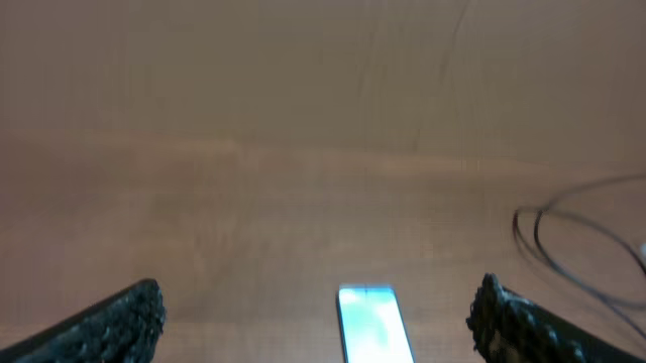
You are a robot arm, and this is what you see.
Work out how far the gripper fingertips are from the phone @ [373, 331]. (Unit: cm) A rough figure will do. Digits only.
Answer: 32
